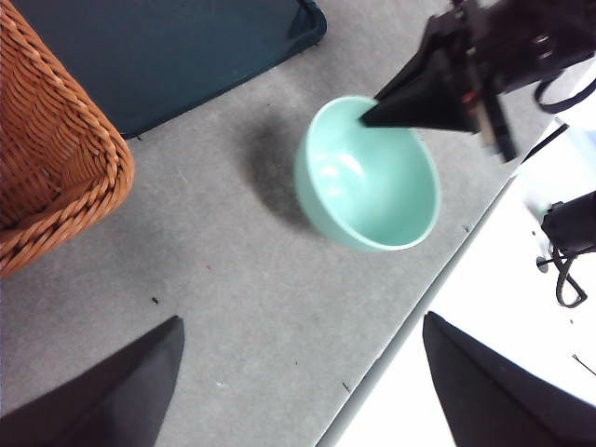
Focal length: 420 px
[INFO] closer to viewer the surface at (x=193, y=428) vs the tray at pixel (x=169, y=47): the surface at (x=193, y=428)
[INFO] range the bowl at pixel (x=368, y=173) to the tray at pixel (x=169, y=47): 19.8cm
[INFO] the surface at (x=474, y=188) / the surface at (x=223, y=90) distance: 29.4cm
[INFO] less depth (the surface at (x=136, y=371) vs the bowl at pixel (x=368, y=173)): the surface at (x=136, y=371)
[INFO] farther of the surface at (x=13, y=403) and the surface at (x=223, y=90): the surface at (x=223, y=90)
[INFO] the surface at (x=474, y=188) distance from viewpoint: 47.8cm
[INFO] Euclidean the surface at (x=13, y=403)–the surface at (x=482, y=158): 49.3cm
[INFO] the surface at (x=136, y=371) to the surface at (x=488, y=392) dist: 7.4cm
